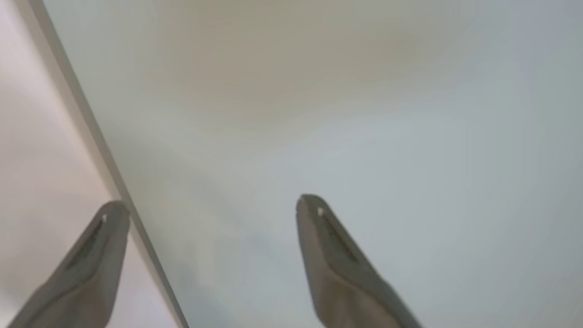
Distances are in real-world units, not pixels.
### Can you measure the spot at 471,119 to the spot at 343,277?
6.8 in

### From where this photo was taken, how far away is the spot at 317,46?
7.5 in

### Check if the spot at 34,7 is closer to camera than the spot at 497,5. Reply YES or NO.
YES

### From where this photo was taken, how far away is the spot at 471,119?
9.0 in

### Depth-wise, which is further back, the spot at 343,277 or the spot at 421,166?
The spot at 421,166

